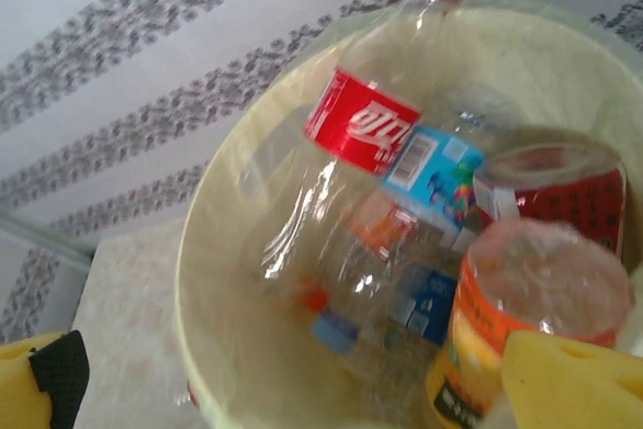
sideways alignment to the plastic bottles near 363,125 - right 41 millimetres
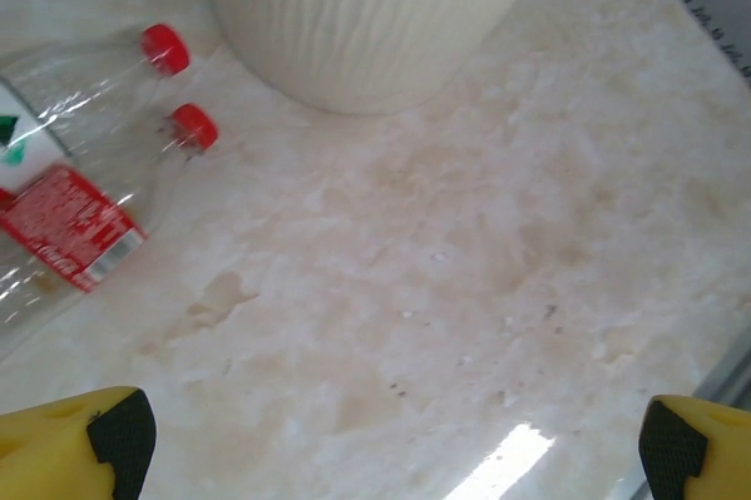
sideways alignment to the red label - left 169 millimetres
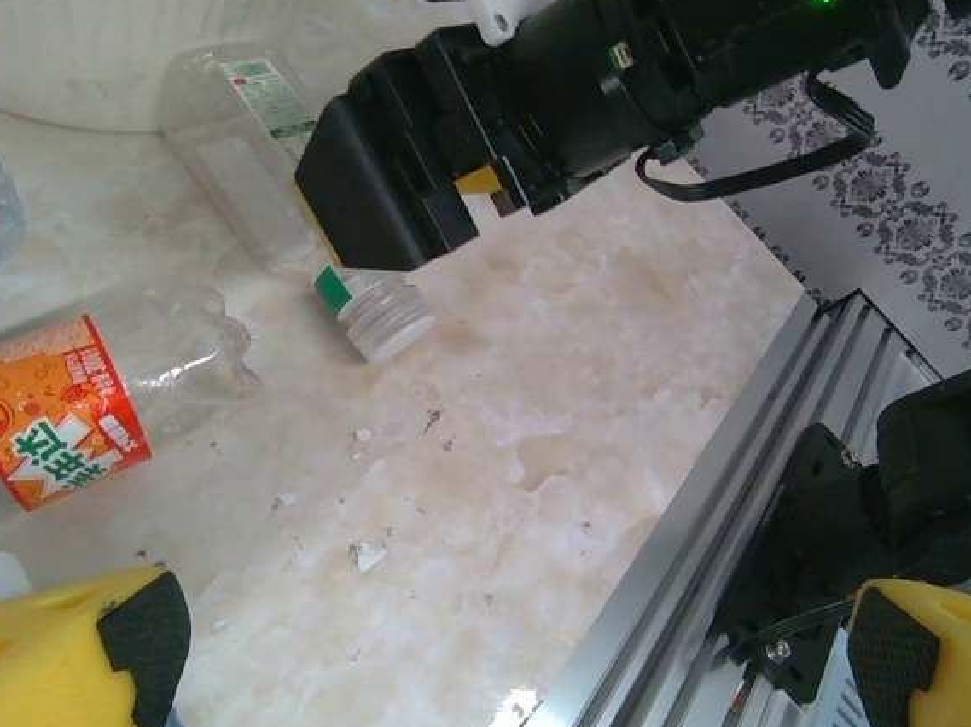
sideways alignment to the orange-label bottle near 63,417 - left 143 millimetres
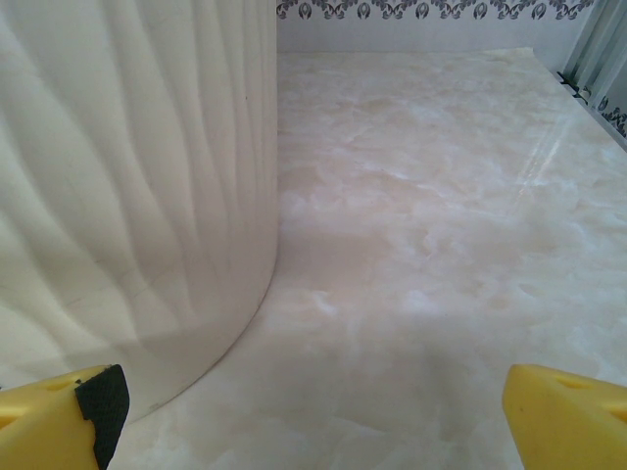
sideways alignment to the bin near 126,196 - left 46 millimetres
